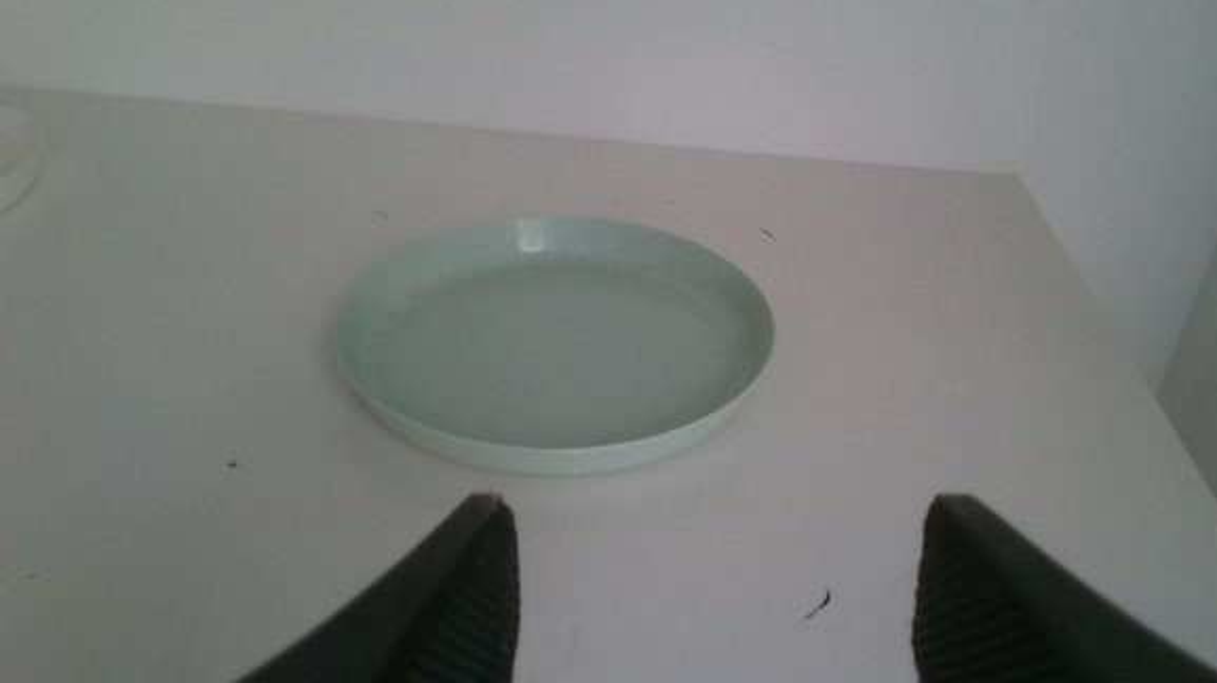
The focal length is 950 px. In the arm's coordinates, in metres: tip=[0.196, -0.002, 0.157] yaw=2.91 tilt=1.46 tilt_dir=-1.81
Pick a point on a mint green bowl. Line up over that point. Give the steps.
Mint green bowl: pixel (553, 342)
Spot straight below the gripper: below the picture
Offset right in the picture ≈ -0.056 m
Offset up in the picture ≈ 0.275 m
Picture right, in the arm's axes = (cos(yaw), sin(yaw)) = (cos(2.91), sin(2.91)) = (-0.973, 0.230)
Picture up, in the arm's axes = (-sin(yaw), cos(yaw)) = (-0.230, -0.973)
Move = offset right × picture right + offset up × picture up = -0.056 × (-0.973, 0.230) + 0.275 × (-0.230, -0.973) = (-0.009, -0.280) m
Target = tip + move = (0.196, -0.002) + (-0.009, -0.280) = (0.187, -0.282) m
Distance to move = √((-0.009)² + (-0.280)²) = 0.280 m
Lined up before moving (within 0.02 m)? 0.280 ≥ 0.02, so no
